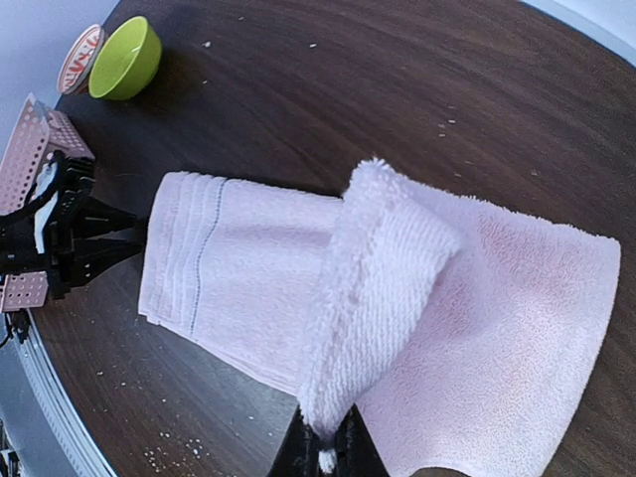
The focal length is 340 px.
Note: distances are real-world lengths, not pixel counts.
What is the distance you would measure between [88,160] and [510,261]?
303mm

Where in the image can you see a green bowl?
[125,60]

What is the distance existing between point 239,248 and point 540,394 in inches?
9.62

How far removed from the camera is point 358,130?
0.807 ft

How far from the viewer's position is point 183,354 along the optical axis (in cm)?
28.5

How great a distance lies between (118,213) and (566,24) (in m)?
0.454

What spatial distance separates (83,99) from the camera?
422mm

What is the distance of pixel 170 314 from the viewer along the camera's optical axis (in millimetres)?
291

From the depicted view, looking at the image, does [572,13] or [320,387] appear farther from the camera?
[572,13]

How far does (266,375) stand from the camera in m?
0.249

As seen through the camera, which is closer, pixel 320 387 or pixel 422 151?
pixel 320 387

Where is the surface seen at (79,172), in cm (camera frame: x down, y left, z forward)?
(-4.7, 18.0, 20.1)

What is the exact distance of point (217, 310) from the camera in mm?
272

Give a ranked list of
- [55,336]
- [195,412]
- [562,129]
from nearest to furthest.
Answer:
[562,129] < [195,412] < [55,336]

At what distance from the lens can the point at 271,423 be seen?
0.807ft

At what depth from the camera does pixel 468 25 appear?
0.221m

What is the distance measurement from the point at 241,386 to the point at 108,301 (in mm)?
204

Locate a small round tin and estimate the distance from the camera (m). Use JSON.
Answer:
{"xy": [79, 59], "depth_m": 0.384}

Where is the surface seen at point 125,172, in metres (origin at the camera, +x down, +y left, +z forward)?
(-0.075, 0.231, 0.345)
